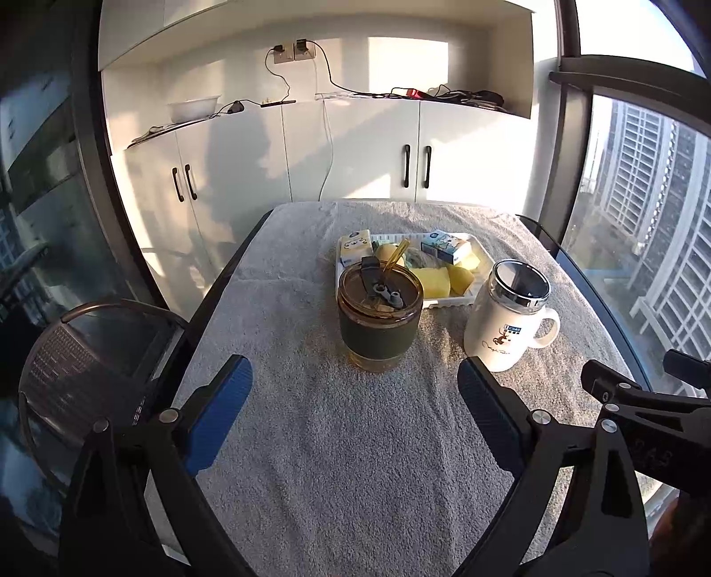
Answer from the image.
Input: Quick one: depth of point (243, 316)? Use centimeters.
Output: around 39.7 cm
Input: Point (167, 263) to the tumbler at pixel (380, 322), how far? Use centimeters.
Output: around 113.6 cm
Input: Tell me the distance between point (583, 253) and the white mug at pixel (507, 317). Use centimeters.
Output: around 92.1 cm
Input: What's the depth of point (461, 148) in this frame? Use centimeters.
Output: around 68.7 cm
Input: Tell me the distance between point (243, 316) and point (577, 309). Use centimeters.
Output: around 58.0 cm
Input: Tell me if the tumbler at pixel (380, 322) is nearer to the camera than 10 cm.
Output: no
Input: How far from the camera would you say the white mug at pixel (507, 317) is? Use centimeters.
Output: around 25.6 cm
